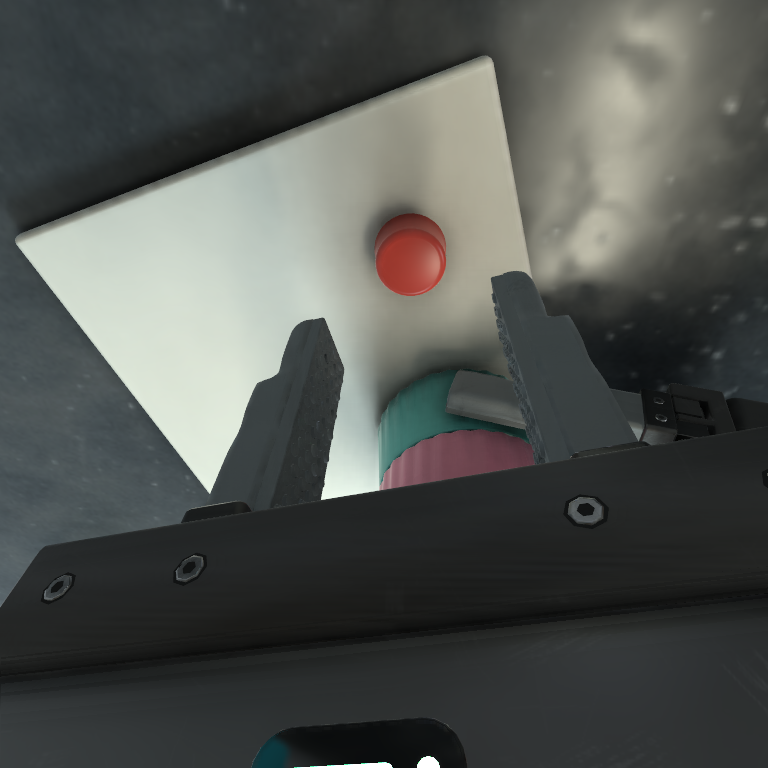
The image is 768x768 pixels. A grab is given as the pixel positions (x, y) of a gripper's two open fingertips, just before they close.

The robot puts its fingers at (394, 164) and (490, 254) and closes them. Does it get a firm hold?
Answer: No

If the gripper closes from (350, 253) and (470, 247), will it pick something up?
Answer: Yes

